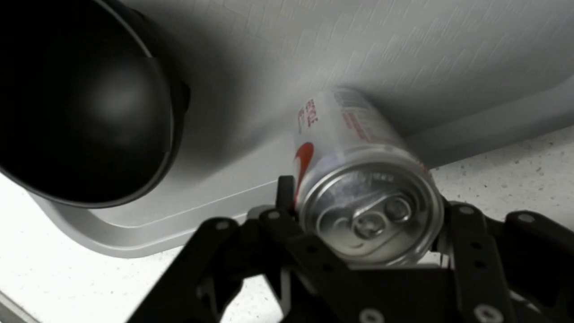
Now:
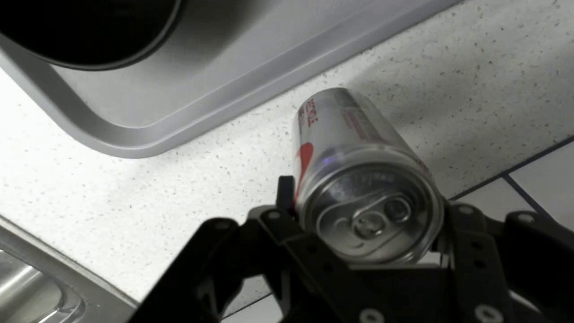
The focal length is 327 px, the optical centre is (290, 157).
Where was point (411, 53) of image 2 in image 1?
hidden
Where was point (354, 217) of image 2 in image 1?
moved
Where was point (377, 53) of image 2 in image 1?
hidden
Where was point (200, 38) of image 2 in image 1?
[193, 162]
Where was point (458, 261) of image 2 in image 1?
on the gripper
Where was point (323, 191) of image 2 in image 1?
moved
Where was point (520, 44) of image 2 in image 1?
[504, 201]
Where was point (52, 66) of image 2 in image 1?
hidden
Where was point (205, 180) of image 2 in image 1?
hidden
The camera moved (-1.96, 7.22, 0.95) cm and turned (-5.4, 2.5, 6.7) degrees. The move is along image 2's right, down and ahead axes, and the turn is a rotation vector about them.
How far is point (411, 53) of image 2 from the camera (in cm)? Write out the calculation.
Same point in image 1: hidden, so can't triangulate
Depth ≈ 23.7 cm
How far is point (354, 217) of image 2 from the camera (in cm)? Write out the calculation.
Same point in image 1: it moved, so can't triangulate
Depth ≈ 13.4 cm
